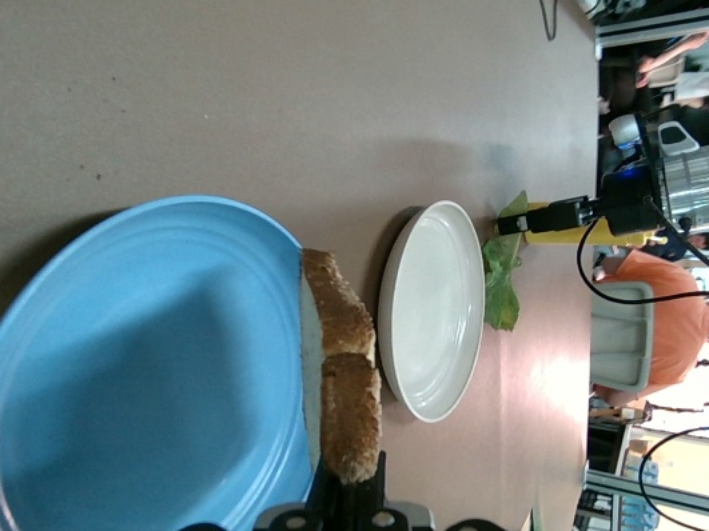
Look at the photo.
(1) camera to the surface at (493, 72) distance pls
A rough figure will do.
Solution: About 64 cm.
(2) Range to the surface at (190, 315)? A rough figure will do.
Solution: About 26 cm.
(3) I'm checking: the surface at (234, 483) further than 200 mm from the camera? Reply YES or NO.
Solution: YES.
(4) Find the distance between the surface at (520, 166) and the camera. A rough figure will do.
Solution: About 75 cm.
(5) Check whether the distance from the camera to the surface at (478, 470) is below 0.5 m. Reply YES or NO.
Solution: NO.
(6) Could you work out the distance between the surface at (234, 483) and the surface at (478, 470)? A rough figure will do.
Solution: About 46 cm.
